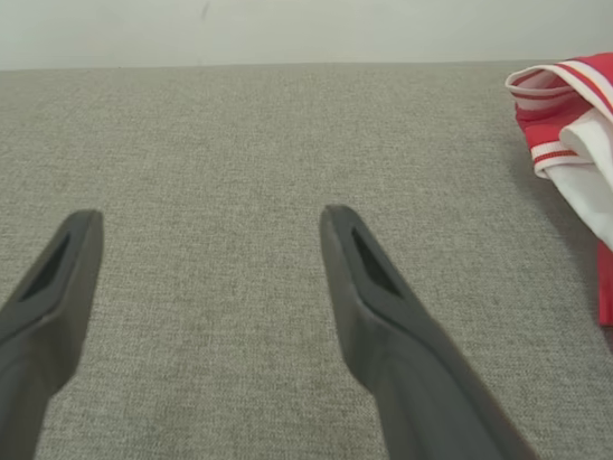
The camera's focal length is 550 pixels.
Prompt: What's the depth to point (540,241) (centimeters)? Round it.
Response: 24 centimetres

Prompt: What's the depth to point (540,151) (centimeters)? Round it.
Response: 25 centimetres

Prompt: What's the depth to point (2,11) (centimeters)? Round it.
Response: 53 centimetres

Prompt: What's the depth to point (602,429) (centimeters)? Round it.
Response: 18 centimetres

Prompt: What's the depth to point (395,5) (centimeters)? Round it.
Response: 53 centimetres

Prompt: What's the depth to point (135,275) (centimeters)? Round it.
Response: 22 centimetres

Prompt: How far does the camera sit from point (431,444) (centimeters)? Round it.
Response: 7 centimetres

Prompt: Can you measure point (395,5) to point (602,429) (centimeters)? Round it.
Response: 45 centimetres

